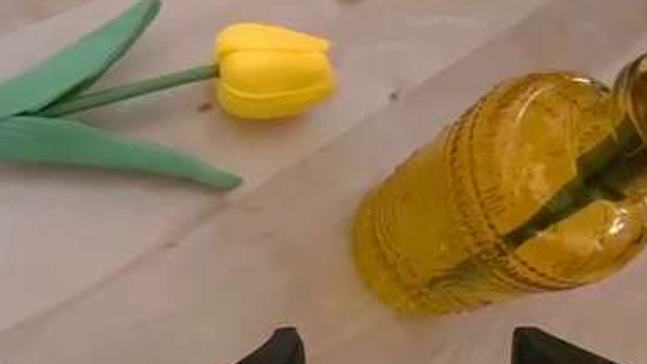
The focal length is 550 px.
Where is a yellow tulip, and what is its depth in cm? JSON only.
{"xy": [269, 70], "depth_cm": 19.6}
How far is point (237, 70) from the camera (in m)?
0.19
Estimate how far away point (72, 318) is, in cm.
18.2
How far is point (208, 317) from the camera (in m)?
0.20
